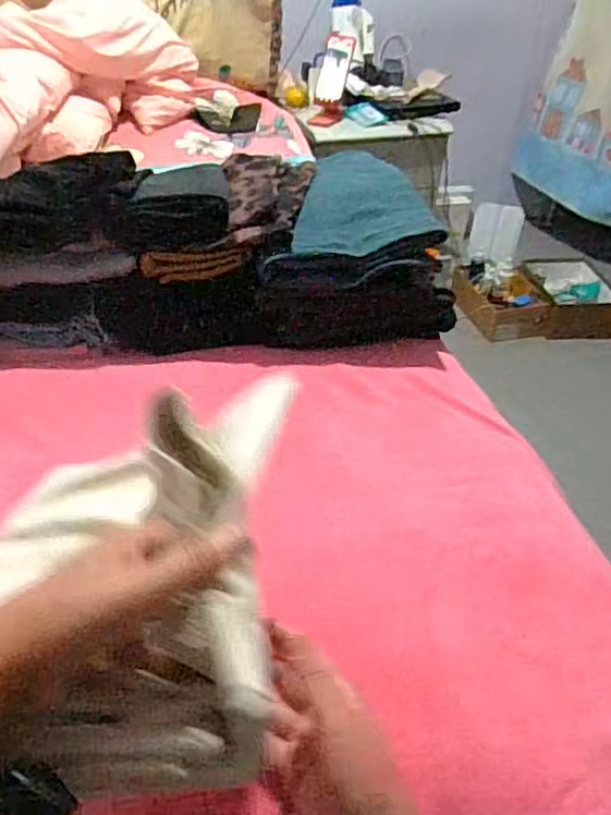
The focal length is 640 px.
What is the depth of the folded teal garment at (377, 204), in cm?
91.5
